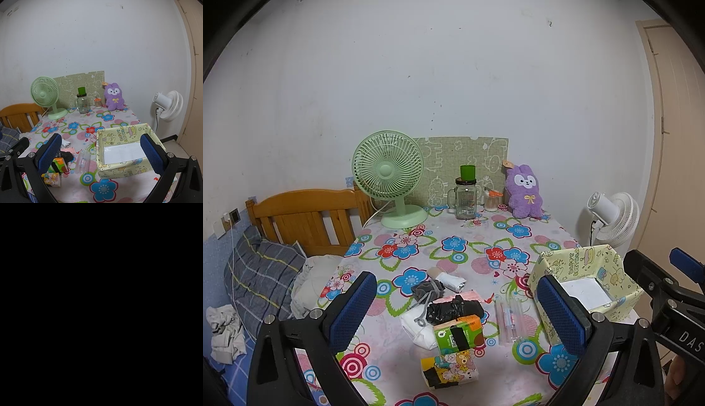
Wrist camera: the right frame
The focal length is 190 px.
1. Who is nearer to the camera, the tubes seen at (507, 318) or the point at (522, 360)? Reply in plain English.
Of the tubes seen at (507, 318) and the point at (522, 360), the one in front from the camera's view is the point at (522, 360).
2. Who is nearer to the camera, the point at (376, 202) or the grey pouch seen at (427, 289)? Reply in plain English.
Of the point at (376, 202) and the grey pouch seen at (427, 289), the one in front from the camera's view is the grey pouch seen at (427, 289).
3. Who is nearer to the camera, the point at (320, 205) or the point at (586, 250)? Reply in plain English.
Of the point at (320, 205) and the point at (586, 250), the one in front from the camera's view is the point at (586, 250).
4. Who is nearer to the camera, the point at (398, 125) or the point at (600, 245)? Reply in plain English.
Of the point at (398, 125) and the point at (600, 245), the one in front from the camera's view is the point at (600, 245).
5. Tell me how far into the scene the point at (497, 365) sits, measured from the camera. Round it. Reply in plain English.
From where the picture was taken, the point at (497, 365) is about 0.23 meters away.
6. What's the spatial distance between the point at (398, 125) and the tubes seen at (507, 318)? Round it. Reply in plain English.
Measured in 3D, the distance from the point at (398, 125) to the tubes seen at (507, 318) is 0.72 meters.
